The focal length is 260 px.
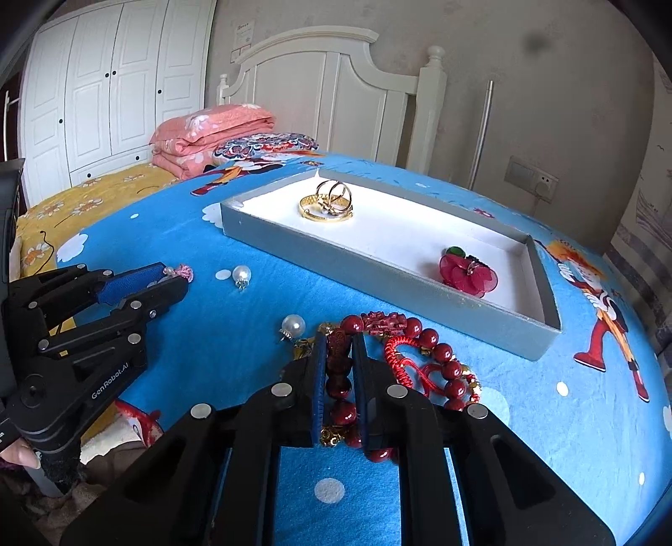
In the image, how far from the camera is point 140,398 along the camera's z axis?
9.6 centimetres

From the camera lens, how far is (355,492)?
81mm

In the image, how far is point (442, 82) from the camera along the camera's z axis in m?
0.605

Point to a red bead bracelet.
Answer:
(437, 348)

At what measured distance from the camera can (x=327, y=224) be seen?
0.858 ft

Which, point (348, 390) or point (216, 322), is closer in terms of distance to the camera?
point (348, 390)

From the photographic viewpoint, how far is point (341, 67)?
0.782 meters

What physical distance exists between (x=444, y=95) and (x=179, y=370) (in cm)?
95.1

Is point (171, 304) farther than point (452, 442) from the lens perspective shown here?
Yes

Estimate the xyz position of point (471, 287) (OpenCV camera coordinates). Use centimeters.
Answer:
(9.8, 0.7, 17.2)

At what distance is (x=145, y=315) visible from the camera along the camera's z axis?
0.374 ft

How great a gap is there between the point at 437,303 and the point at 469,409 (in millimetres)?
101

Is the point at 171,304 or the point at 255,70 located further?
the point at 255,70

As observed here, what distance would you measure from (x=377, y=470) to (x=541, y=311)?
170mm

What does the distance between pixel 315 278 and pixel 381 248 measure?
7.3cm

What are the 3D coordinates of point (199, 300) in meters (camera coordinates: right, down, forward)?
(-0.096, 0.016, 0.162)

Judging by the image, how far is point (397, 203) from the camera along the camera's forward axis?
301mm

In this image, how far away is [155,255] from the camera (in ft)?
0.646
